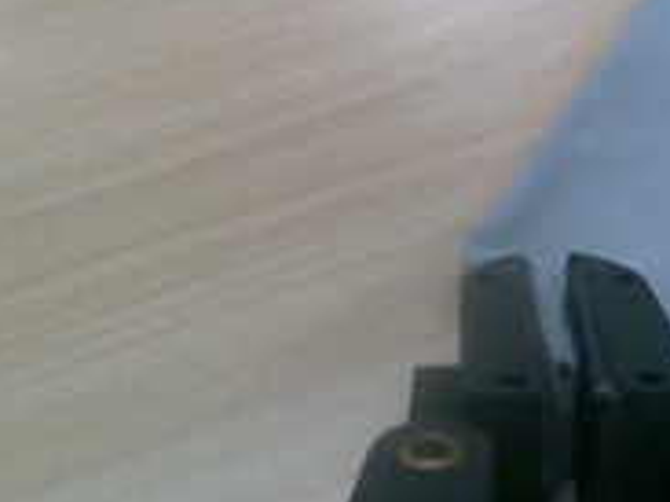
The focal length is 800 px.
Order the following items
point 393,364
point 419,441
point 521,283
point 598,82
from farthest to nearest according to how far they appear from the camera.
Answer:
1. point 598,82
2. point 393,364
3. point 521,283
4. point 419,441

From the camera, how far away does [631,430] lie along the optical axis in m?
0.07

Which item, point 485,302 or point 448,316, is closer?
point 485,302

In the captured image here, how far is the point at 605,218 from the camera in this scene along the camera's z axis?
0.11m

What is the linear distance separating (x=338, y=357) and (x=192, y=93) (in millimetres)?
59

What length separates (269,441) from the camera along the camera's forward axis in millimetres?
111

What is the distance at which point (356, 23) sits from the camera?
0.498 feet

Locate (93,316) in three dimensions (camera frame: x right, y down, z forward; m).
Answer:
(-0.035, 0.010, 0.126)

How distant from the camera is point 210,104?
14.6 centimetres

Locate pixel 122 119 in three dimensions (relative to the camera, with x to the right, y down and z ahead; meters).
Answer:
(-0.036, -0.023, 0.147)

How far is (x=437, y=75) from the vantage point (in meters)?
0.14

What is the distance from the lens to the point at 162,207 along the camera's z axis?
0.444 feet

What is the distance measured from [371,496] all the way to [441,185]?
0.07m

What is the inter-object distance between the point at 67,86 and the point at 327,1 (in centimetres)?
4.9

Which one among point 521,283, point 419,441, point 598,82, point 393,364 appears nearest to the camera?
point 419,441

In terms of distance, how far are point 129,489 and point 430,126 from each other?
0.07 metres

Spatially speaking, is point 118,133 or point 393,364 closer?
point 393,364

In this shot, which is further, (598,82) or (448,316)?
(598,82)

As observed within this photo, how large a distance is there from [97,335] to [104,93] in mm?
48

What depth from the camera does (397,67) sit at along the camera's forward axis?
0.475 feet

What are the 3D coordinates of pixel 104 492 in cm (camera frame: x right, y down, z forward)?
(-3.0, 3.2, 11.1)

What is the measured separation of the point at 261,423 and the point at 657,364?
0.191 feet

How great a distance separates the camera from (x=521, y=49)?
0.470 feet
